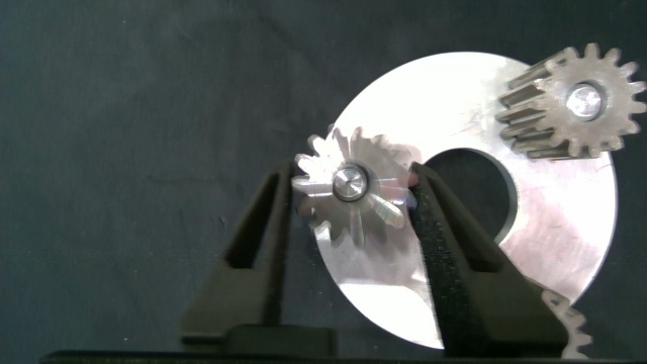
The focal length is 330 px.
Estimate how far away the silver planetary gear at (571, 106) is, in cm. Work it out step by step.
Physical span ≈ 4.1 cm
Opposite edges: (553, 56), (590, 157)
Apparent span = √((590 - 553)² + (157 - 56)²) = 108 px
Distance = focal length × physical span / apparent span = 330 × 4.1 / 108 = 12.5 cm
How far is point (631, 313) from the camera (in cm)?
15.6
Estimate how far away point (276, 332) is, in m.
0.06
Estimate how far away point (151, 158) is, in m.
0.16
